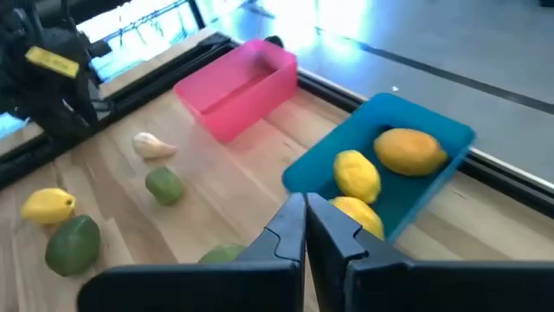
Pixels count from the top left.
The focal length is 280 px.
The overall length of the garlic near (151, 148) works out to 5.9 centimeters.
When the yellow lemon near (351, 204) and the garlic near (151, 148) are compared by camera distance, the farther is the garlic.
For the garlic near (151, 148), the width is 3.7 centimeters.
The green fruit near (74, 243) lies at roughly 33.0 centimeters from the camera.
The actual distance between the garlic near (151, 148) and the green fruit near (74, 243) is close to 16.9 centimeters.
